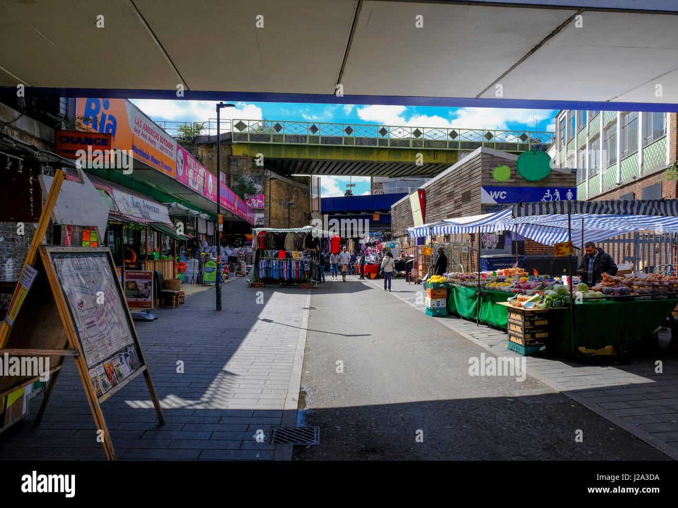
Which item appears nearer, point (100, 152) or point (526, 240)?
point (100, 152)

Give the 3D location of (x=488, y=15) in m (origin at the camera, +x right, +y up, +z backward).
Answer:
(1.53, 2.43, -4.24)

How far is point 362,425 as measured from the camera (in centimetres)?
433

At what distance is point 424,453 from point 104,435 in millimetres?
2610

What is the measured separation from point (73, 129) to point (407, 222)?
939 inches

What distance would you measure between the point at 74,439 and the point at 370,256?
23.6 metres

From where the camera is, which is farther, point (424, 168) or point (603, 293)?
point (424, 168)

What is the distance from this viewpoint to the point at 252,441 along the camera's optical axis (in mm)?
3856

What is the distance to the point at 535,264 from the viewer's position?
54.6ft

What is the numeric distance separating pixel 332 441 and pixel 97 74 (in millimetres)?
5331

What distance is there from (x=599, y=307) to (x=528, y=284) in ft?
7.27

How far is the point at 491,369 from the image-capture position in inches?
249

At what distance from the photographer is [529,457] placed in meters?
3.63

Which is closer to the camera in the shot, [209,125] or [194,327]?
[194,327]

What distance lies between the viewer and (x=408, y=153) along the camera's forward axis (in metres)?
32.2

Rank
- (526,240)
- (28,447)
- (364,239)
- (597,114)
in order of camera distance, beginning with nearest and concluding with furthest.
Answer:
(28,447) → (526,240) → (597,114) → (364,239)

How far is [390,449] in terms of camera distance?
149 inches

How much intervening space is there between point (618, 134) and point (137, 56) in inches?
989

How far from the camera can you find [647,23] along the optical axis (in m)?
4.32

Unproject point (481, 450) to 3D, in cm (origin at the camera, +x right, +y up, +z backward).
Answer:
(128, -177, -375)

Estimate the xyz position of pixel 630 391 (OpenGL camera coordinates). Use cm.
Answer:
(366, -173, -523)

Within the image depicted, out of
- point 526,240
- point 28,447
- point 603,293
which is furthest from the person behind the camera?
point 526,240

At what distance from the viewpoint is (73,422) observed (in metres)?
4.24
